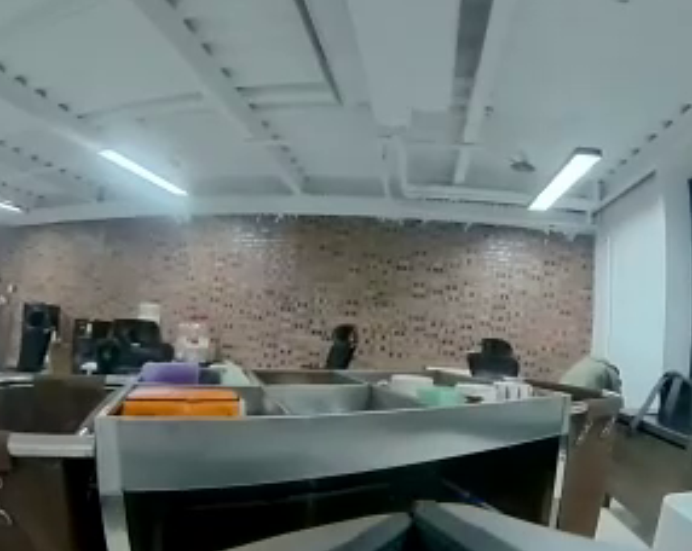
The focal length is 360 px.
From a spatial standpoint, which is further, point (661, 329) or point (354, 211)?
point (354, 211)

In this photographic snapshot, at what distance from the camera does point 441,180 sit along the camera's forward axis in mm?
3767

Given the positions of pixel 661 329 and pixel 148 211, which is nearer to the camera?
pixel 661 329

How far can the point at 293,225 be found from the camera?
165.07 inches

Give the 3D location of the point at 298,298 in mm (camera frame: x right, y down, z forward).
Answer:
(-521, 247, 4046)

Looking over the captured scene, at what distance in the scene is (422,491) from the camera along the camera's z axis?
0.829m

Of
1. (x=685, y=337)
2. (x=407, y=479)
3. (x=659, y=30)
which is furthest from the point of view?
(x=685, y=337)

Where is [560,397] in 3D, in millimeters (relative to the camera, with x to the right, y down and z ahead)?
(402, 225, 586)

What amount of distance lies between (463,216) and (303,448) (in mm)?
3801

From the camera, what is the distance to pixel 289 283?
408.3 cm

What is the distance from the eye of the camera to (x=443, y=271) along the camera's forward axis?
3894 mm

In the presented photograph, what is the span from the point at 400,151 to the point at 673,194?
2396 millimetres

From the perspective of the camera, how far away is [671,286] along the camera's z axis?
7.533ft

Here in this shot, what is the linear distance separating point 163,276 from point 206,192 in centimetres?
110.2

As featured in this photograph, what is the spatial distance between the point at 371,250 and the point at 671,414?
10.416 feet

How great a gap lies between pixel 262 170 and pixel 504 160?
2.516 m

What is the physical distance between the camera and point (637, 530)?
1.402m

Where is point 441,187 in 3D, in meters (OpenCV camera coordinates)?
(0.963, -0.932, 3.687)

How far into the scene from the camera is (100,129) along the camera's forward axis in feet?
10.494

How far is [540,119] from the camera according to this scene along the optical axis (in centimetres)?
258.0

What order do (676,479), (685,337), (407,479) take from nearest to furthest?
(407,479)
(676,479)
(685,337)

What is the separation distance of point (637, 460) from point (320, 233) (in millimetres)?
3620

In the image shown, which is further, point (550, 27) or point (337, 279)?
point (337, 279)
